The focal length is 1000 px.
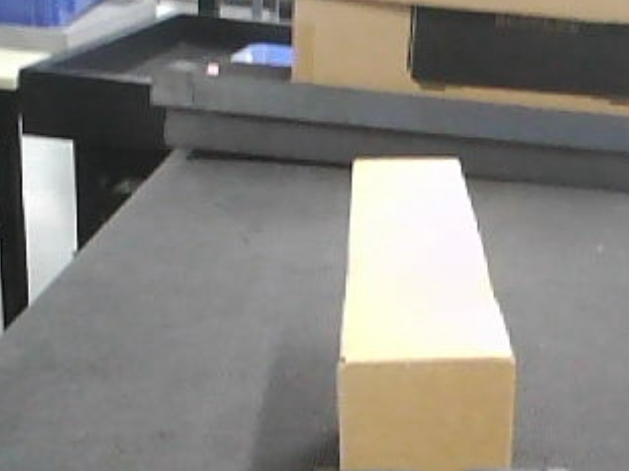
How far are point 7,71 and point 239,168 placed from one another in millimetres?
613

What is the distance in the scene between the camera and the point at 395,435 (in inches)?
11.99

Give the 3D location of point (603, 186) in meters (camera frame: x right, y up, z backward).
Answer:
(0.281, 0.047, -0.953)

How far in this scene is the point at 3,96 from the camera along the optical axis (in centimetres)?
147.0

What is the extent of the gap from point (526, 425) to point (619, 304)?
0.198 m

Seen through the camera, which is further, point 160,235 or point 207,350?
point 160,235

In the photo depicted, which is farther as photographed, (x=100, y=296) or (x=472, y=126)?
(x=472, y=126)

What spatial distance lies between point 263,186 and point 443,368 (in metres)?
0.633

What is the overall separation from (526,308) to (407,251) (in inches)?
13.06

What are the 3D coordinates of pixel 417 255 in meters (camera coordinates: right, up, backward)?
(0.039, -0.008, -0.377)

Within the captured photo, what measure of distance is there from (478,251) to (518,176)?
0.598 meters

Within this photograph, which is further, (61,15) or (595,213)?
(61,15)

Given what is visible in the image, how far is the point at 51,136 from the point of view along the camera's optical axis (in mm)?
1426

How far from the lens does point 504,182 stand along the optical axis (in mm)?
960

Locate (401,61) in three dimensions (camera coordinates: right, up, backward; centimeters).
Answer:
(8.2, 16.6, -95.2)

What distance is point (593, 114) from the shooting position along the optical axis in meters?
0.930

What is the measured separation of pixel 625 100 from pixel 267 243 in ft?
1.312

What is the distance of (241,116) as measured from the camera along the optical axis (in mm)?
975

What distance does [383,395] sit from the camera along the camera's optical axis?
0.981 ft

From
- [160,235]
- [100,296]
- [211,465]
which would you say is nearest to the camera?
[211,465]

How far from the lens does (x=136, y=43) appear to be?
1.652 metres

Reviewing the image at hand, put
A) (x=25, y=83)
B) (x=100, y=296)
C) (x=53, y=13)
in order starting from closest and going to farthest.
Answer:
(x=100, y=296), (x=25, y=83), (x=53, y=13)

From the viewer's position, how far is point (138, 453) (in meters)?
0.510
